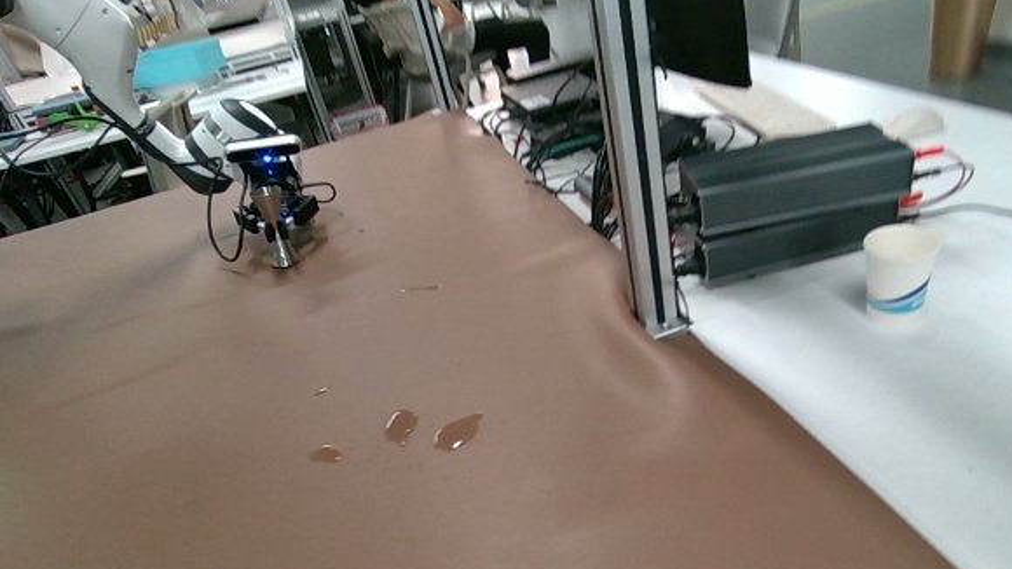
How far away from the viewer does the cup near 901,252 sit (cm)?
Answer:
64.1
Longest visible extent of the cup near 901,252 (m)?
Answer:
0.097
